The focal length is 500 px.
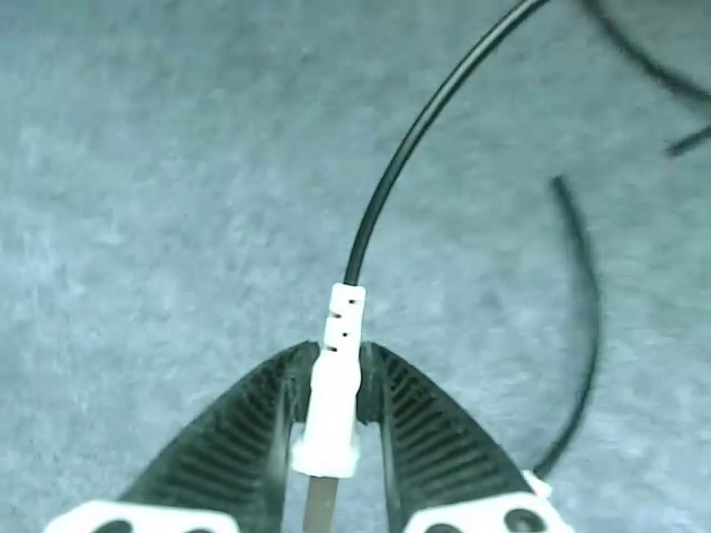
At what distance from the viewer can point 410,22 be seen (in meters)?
0.219

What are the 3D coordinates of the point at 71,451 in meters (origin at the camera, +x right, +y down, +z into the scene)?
(-0.129, 0.080, 0.218)

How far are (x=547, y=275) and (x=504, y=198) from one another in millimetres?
36

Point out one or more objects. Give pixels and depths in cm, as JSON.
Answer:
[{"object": "white two-prong plug", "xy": [334, 383], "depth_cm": 11.4}]

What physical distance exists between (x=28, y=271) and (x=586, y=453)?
9.85 inches

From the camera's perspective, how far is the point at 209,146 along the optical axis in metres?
0.223

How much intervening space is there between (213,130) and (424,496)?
0.620 ft

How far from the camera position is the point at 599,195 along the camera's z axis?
20.4 centimetres

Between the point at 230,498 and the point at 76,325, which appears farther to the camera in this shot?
the point at 76,325

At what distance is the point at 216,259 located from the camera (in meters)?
0.218

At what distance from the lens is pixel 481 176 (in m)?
0.209

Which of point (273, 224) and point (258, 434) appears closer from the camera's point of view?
point (258, 434)

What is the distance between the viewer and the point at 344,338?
121 millimetres

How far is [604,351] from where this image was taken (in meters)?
0.198

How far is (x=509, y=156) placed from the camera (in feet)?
0.685

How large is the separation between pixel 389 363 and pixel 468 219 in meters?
0.105

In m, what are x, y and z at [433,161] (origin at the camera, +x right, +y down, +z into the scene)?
(0.027, -0.045, 0.212)
